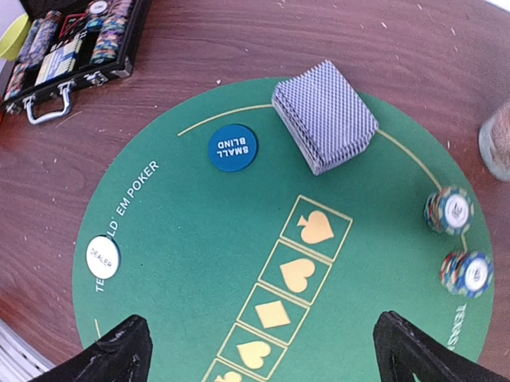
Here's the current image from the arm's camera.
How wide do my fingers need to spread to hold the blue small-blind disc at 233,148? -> 50 millimeters.
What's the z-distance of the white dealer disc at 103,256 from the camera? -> 261 millimeters.
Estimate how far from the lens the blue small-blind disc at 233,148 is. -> 263 millimeters.
